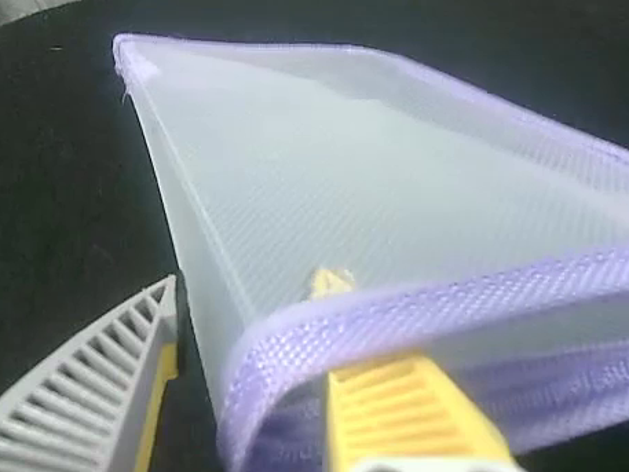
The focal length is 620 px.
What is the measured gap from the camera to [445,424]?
0.092m

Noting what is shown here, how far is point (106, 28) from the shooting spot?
1.185ft

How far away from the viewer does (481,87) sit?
0.312 metres

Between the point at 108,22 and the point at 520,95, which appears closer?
the point at 520,95

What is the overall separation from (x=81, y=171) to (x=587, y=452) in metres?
0.222

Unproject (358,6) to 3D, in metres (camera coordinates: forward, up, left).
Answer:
(0.369, 0.136, -0.026)

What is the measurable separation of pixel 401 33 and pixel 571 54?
86 millimetres

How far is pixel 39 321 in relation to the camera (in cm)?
22.5

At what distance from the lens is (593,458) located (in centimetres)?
19.4

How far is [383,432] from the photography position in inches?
3.58

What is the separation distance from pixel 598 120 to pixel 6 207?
0.873ft

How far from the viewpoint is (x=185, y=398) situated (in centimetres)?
20.6

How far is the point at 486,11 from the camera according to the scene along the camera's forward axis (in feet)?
1.176

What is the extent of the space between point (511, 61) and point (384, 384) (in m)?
0.267

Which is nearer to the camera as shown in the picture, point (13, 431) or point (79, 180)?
point (13, 431)

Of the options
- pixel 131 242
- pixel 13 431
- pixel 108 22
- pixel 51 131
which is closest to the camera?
pixel 13 431

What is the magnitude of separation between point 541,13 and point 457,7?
4.5cm

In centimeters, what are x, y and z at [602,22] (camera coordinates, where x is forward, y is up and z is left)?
(34.6, 11.4, -15.3)

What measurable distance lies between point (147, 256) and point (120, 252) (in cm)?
1.2

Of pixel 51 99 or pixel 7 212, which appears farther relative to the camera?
pixel 51 99

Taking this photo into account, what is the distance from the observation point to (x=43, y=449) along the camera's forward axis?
8.4 cm

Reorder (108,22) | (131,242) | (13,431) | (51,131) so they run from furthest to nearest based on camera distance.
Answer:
(108,22), (51,131), (131,242), (13,431)

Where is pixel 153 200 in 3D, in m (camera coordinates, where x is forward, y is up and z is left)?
(0.265, 0.015, 0.069)
